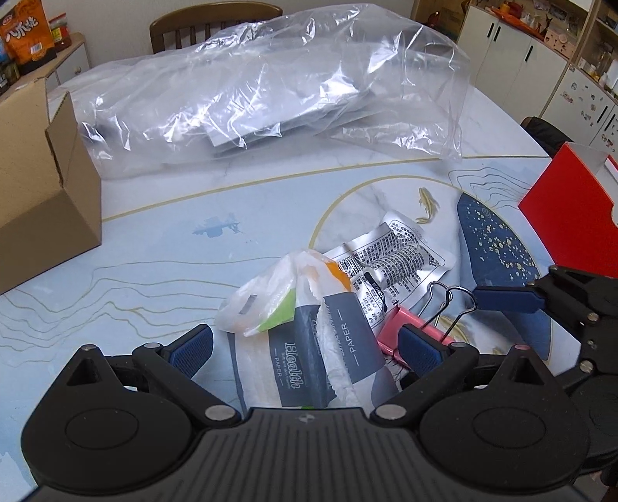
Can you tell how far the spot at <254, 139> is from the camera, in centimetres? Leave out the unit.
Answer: 24.9
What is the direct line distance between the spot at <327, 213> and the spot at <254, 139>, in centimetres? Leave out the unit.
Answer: 9.6
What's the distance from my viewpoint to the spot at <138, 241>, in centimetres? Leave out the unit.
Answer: 20.4
